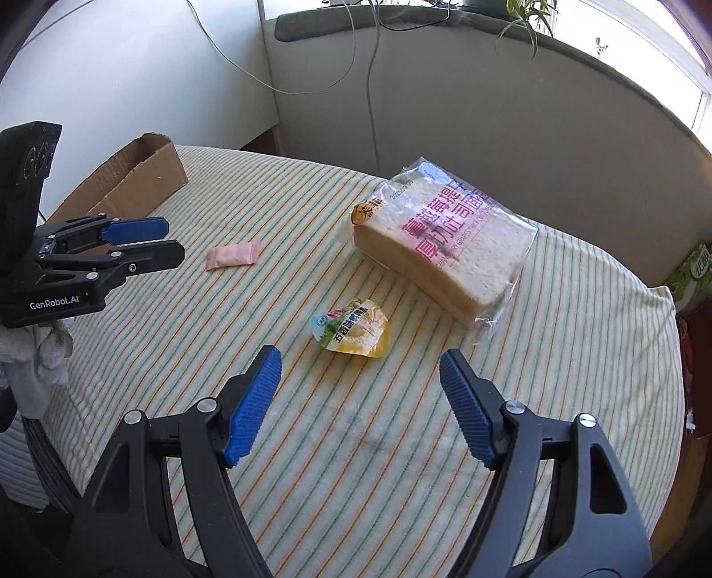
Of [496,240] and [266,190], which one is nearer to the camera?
[496,240]

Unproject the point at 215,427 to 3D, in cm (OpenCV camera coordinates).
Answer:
(-4.3, 4.3, 6.5)

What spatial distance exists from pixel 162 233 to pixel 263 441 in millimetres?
175

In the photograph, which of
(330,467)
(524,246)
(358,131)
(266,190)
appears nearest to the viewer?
(330,467)

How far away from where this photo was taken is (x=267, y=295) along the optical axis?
0.186 meters

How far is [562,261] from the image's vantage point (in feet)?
0.606

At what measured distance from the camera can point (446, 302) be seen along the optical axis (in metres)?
0.161

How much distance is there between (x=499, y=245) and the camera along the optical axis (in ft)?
0.496

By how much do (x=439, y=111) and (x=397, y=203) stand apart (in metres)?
0.409

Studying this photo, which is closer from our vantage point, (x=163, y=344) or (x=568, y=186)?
(x=163, y=344)

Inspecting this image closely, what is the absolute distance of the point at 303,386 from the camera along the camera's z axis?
0.149 meters

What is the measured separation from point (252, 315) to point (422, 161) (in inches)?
6.71

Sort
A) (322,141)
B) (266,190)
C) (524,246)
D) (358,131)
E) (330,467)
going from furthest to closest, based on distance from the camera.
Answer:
(322,141) → (358,131) → (266,190) → (524,246) → (330,467)

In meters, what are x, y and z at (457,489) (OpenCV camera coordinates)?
(0.052, 0.110, 0.107)

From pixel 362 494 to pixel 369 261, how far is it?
0.152 meters

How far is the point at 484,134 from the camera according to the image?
1.426ft

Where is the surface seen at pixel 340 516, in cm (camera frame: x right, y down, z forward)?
(-0.9, 12.2, 10.3)

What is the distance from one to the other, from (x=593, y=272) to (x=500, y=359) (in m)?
0.132

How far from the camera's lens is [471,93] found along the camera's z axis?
384 mm

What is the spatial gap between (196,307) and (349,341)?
0.408ft

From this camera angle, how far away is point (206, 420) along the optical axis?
0.208 feet

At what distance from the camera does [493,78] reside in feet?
1.117

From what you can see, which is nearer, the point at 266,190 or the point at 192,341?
the point at 192,341
